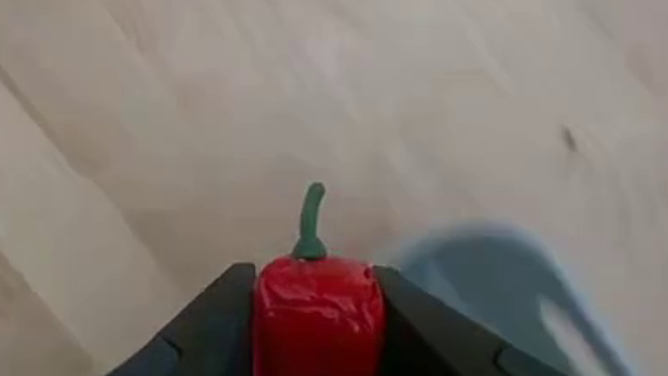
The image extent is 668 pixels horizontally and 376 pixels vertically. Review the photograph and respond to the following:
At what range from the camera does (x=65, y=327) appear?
0.218 meters

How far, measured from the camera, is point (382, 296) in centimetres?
9.3

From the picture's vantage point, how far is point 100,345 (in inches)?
8.65

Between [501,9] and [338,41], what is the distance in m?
0.065

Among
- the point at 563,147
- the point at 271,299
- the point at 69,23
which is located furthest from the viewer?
the point at 563,147

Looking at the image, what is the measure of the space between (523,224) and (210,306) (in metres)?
0.178

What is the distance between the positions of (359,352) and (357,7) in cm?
16.4

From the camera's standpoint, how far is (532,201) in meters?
0.234

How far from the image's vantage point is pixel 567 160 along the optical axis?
0.234 m

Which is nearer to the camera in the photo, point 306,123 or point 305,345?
point 305,345

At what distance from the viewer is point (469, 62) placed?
9.05 inches

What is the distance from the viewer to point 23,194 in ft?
0.703

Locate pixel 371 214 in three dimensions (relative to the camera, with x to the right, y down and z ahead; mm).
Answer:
(14, 10, 228)

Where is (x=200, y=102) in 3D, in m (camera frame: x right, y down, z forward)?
(-0.053, -0.034, 0.220)

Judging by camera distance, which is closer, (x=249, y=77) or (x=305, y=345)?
(x=305, y=345)

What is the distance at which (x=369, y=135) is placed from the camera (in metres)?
0.227

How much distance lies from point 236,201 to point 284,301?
13.5cm
